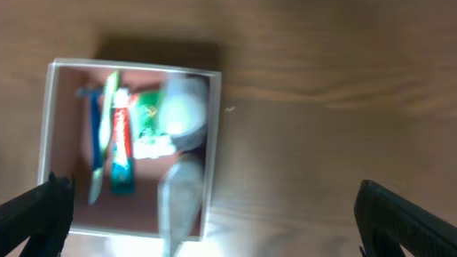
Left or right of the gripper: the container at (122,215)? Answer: Hmm, left.
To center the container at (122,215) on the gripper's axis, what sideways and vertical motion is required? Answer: Move the gripper 122 mm to the left and 230 mm down.
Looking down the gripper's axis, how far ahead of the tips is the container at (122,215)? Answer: Something like 207 mm.
